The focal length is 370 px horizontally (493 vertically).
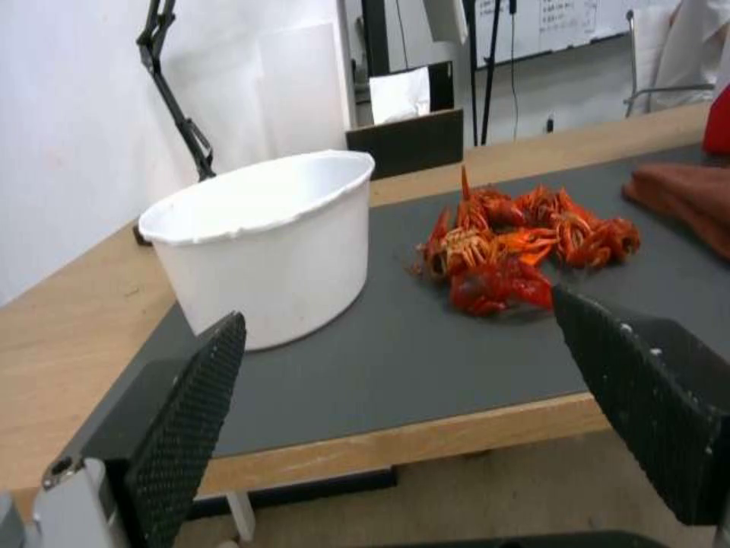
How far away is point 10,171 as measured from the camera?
3.012 feet

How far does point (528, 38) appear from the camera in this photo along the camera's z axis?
2.63m

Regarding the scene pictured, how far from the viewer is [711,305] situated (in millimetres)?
298

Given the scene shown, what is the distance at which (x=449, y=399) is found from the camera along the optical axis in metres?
0.26

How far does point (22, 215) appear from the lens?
3.145ft

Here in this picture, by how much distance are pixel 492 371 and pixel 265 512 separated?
106.1 centimetres

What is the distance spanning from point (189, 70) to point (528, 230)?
2.529ft

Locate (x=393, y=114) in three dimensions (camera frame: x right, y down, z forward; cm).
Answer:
(5.9, -25.6, 79.0)

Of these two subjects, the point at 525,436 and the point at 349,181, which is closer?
the point at 525,436

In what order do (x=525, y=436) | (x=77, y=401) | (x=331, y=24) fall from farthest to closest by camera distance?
(x=331, y=24) → (x=77, y=401) → (x=525, y=436)

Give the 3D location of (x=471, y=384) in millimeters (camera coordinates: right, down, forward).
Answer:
(74, 58, 263)

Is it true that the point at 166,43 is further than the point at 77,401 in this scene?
Yes

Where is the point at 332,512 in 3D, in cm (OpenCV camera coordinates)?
(-9.7, 52.3, 109.0)

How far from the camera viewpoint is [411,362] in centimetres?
29.5

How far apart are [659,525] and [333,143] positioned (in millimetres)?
1114

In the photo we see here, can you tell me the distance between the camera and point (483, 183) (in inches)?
25.51

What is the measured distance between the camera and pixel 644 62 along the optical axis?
5.764ft

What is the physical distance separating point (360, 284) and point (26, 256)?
1.11 m

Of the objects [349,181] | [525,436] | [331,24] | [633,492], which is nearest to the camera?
[525,436]

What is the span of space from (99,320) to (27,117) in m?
0.74

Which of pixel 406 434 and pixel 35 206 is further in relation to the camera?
pixel 35 206

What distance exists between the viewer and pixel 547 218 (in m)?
0.40

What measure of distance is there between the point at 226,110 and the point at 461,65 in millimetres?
2285
